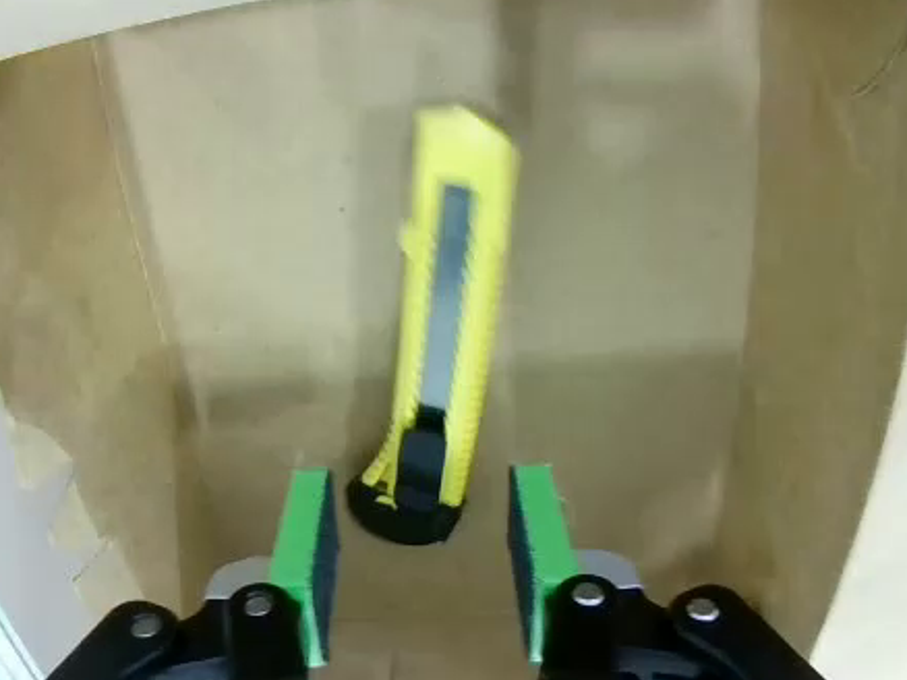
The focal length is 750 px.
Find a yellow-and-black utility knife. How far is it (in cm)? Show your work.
Position in the image: (448, 330)
Edges: (400, 320), (494, 337)
Apparent span = sqrt((494 - 400)^2 + (337 - 320)^2) = 96 px
Physical span: about 2.6 cm
Depth = focal length * physical span / apparent span = 750 * 2.6 / 96 = 20.3 cm
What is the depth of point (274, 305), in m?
0.22
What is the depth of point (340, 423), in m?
0.24
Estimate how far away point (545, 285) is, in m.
0.21
